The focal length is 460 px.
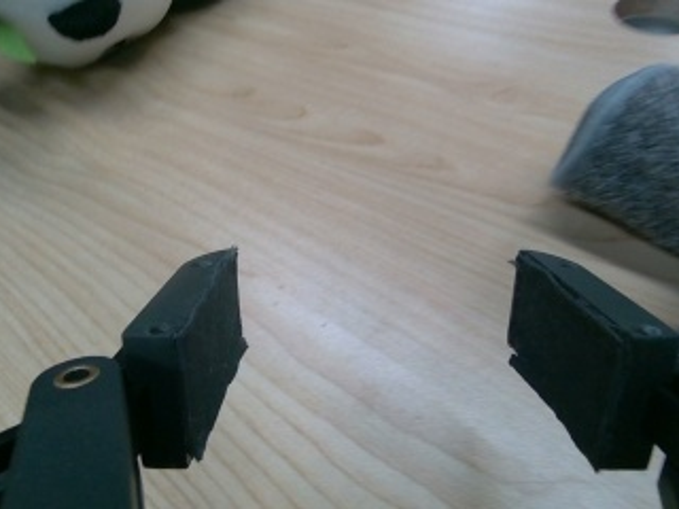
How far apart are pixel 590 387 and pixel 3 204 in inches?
11.25

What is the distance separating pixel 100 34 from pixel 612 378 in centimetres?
31.8

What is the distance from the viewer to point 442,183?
20.9 cm

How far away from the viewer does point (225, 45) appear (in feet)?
1.008

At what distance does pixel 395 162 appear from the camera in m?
0.221

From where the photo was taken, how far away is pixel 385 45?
27.9 centimetres

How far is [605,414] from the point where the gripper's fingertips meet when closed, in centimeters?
5.5

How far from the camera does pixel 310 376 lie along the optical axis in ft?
0.543

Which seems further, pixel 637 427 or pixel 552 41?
pixel 552 41

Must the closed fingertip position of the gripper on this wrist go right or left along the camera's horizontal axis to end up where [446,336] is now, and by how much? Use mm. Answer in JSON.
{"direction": "right", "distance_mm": 30}

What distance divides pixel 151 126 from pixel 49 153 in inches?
2.45

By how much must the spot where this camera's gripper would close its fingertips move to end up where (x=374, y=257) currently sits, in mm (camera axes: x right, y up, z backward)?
(6, 7, -79)

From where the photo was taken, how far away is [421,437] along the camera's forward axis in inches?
5.82

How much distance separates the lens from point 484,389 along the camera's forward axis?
0.505 ft

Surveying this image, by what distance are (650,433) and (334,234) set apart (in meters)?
0.144

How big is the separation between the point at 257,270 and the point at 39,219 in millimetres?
129

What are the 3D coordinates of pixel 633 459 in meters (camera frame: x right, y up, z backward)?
(0.048, -0.033, -0.074)

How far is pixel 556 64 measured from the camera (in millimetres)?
246

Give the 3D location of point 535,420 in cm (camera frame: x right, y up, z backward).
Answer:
(6.2, -5.3, -14.6)

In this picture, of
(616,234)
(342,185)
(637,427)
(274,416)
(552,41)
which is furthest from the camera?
(552,41)

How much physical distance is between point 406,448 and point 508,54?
21.8 cm

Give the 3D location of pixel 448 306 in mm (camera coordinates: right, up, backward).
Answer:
(41, -20, -173)

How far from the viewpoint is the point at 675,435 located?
6.7 cm

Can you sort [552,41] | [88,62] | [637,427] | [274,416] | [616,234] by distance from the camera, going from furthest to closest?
1. [88,62]
2. [552,41]
3. [616,234]
4. [274,416]
5. [637,427]

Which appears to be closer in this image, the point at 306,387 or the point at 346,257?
the point at 306,387

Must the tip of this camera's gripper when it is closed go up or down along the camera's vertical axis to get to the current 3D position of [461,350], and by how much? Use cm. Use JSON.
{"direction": "down", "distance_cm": 2.6}

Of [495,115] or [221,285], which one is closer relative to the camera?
[221,285]
